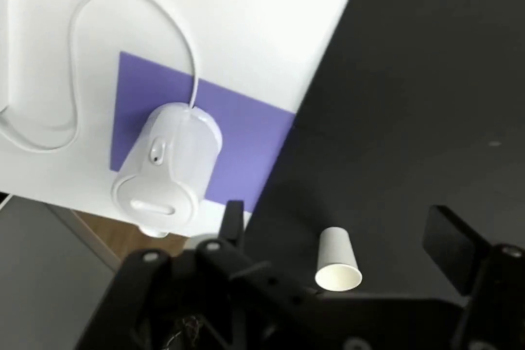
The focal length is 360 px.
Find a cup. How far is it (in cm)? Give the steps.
Location: (337, 257)
Edges: (316, 266), (353, 253)
Size in the image = sqrt((353 - 316)^2 + (266 - 253)^2) = 39 px
Physical size ≈ 7.8 cm
Distance from the camera = focal length * physical size / size in the image = 360 * 7.8 / 39 = 72.0 cm
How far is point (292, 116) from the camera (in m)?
0.60
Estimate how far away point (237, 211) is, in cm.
14.5
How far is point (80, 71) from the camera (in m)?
0.58
